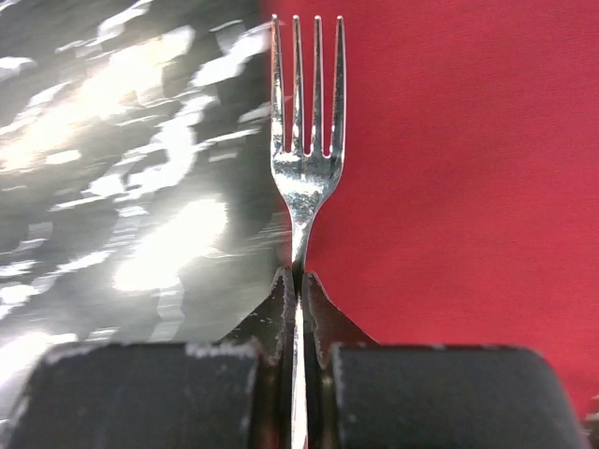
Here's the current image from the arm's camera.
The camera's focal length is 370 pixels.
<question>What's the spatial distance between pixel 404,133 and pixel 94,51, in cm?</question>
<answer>Straight line: 13.5 centimetres.</answer>
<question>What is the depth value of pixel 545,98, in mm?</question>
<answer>About 169 millimetres.</answer>
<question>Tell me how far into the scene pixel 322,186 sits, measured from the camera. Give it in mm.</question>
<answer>Estimated at 134 millimetres.</answer>
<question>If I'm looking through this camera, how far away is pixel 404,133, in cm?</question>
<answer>Maybe 16.5 centimetres.</answer>
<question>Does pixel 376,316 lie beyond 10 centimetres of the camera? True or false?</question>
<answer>true</answer>
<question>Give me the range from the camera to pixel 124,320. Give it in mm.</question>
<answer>182 millimetres from the camera.</answer>
